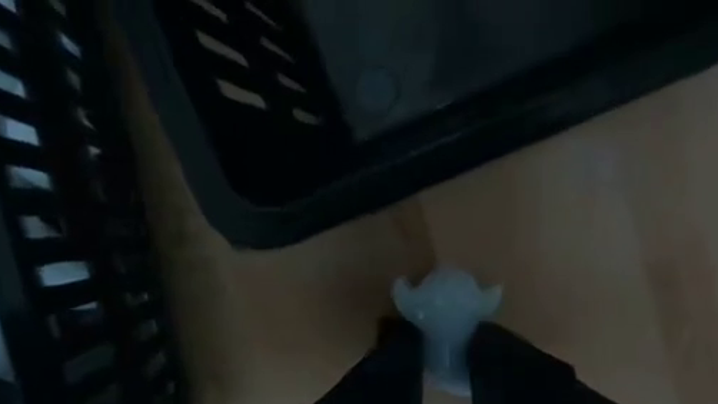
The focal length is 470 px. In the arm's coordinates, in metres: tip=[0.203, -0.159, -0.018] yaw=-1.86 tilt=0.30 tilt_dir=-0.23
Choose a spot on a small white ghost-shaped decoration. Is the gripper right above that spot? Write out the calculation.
Small white ghost-shaped decoration: pixel (446, 305)
Going straight down, the gripper lands at: (456, 343)
Offset right in the picture ≈ -0.002 m
Offset up in the picture ≈ 0.012 m
Picture right, in the arm's axes = (cos(yaw), sin(yaw)) = (cos(-1.86), sin(-1.86)) = (-0.285, -0.958)
Picture up, in the arm's axes = (-sin(yaw), cos(yaw)) = (0.958, -0.285)
Move = offset right × picture right + offset up × picture up = -0.002 × (-0.285, -0.958) + 0.012 × (0.958, -0.285) = (0.012, -0.002) m
Goal = tip + move = (0.203, -0.159) + (0.012, -0.002) = (0.215, -0.161) m
Length of the move = √(0.012² + (-0.002)²) = 0.012 m
Lined up (within 0.02 m)? 0.012 < 0.02, so yes
